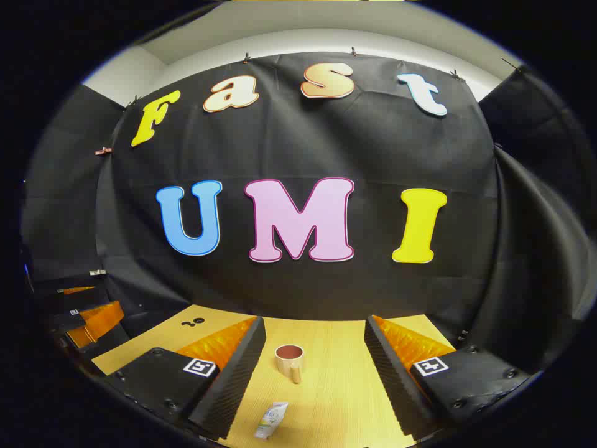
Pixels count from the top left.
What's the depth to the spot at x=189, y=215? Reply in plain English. From where the picture was taken, the spot at x=189, y=215 is about 687 millimeters away.
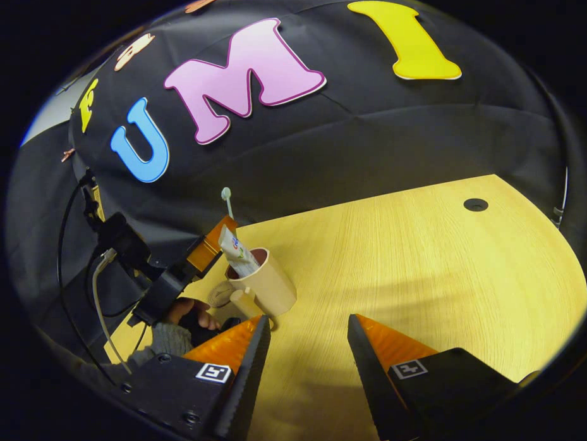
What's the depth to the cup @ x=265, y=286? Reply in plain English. From where the picture was taken, the cup @ x=265, y=286 is about 262 millimeters away.
